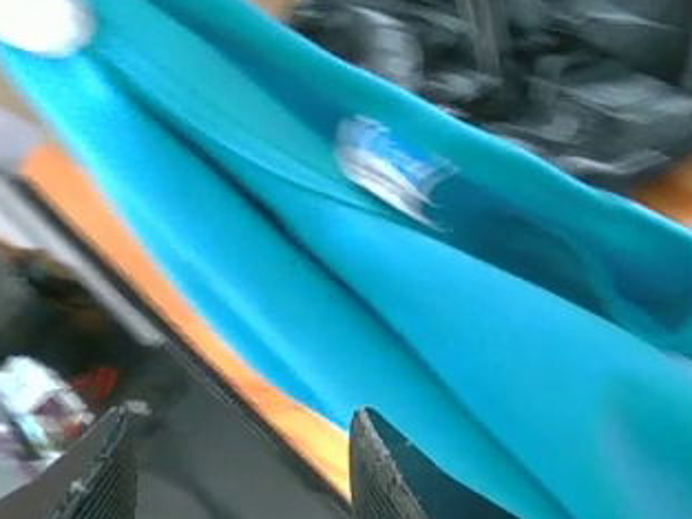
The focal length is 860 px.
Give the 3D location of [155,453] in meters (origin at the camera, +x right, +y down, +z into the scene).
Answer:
(-0.138, 0.142, 0.607)

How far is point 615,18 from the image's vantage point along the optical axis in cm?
50.6

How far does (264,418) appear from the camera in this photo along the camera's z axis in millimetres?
585

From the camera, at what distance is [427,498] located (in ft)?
0.326

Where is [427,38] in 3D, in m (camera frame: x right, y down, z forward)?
(0.052, -0.144, 0.582)

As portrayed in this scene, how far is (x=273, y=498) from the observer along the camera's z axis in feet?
1.807

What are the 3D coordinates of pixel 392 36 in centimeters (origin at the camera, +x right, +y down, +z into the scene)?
(3.0, -14.9, 59.2)

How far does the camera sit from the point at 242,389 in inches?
23.71

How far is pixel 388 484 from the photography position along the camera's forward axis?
0.108 meters

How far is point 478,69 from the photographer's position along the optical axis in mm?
575

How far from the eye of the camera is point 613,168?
51.4 cm

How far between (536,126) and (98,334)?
13.40 inches

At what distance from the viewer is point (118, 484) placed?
119 mm
